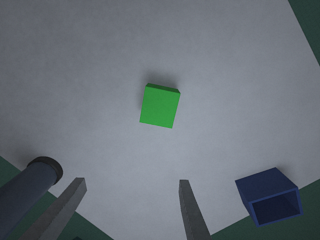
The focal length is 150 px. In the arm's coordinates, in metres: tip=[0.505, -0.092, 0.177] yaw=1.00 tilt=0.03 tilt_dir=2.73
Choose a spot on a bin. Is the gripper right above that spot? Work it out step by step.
Bin: at (267, 189)
Spot straight below the gripper: (149, 117)
Offset right in the image ≈ 0.291 m
Offset up in the image ≈ -0.181 m
Image right, in the arm's axes = (cos(yaw), sin(yaw)) = (cos(1.00), sin(1.00)) = (0.540, 0.841)
Image up, in the arm's axes = (-sin(yaw), cos(yaw)) = (-0.841, 0.540)
Move = offset right × image right + offset up × image up = 0.291 × (0.540, 0.841) + (-0.181) × (-0.841, 0.540) = (0.309, 0.147) m
Target = tip + move = (0.505, -0.092) + (0.309, 0.147) = (0.814, 0.055) m
Length of the move = √(0.309² + 0.147²) = 0.342 m
Lined up (within 0.02 m)? 0.342 ≥ 0.02, so no
